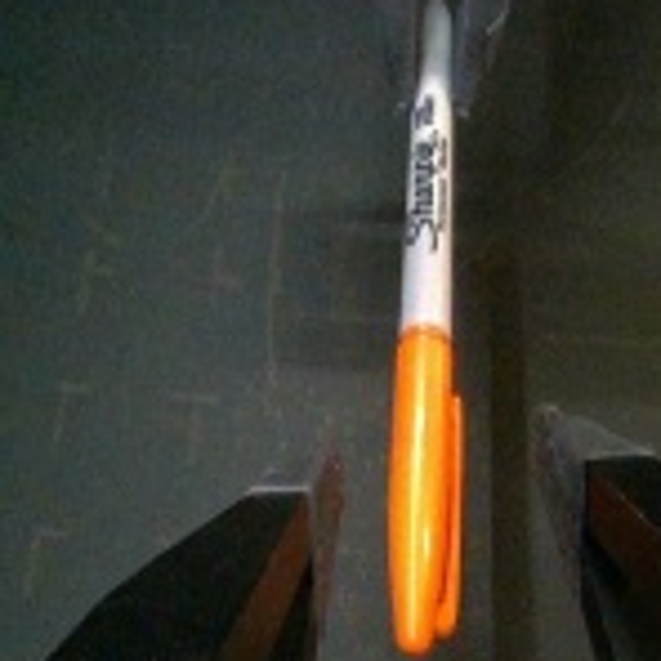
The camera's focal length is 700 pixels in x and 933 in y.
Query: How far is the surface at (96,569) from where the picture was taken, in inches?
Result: 10 in, roughly.
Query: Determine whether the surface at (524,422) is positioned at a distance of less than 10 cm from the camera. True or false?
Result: False
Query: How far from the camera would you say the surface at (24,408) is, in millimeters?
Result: Its depth is about 271 mm.
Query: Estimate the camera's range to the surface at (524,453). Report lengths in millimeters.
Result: Approximately 249 mm.
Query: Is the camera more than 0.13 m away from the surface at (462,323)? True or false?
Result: True
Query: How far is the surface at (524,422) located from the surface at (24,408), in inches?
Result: Roughly 7 in in a straight line.
